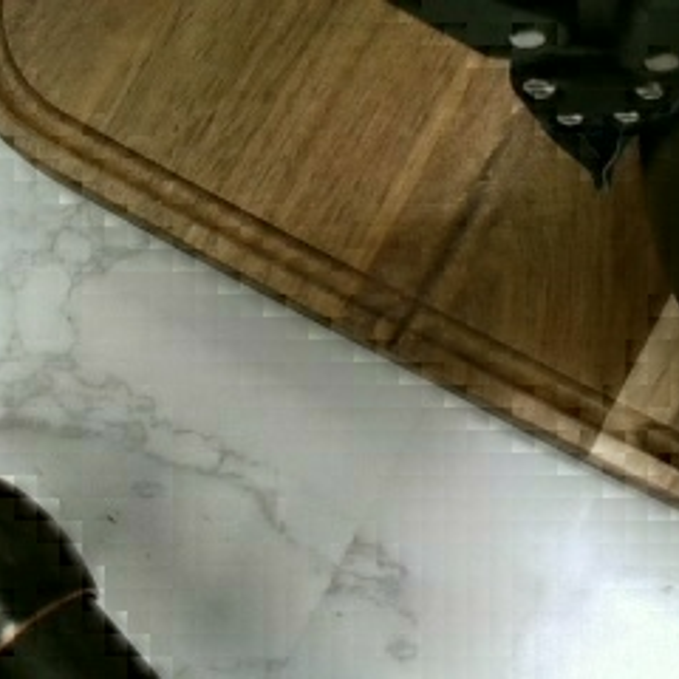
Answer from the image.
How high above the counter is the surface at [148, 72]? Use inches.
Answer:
0.6 in
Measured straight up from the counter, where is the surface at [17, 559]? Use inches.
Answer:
3.2 in
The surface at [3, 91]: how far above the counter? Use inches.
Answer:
0.6 in
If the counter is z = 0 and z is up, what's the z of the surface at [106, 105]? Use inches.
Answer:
0.6 in
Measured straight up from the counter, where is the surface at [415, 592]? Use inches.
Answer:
0.0 in
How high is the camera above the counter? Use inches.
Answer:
9.3 in
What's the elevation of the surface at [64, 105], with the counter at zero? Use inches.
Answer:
0.6 in
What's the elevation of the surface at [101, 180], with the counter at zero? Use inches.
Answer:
0.7 in
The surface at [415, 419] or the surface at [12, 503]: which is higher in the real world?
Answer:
The surface at [12, 503]
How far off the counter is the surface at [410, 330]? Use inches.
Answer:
0.6 in
